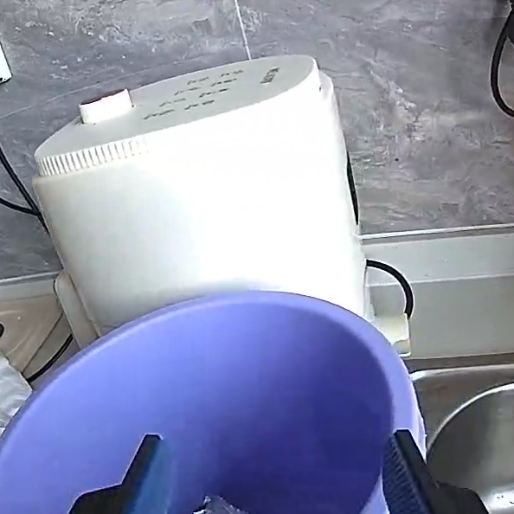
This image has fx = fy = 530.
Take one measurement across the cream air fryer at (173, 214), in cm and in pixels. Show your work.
True size: about 19.0 cm
Edge pixels: (51, 236), (347, 184)
Size in the image = sqrt((347 - 51)^2 + (236 - 184)^2) = 301 px
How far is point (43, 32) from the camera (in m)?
0.454
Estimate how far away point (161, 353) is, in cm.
29.0
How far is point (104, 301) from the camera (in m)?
0.332
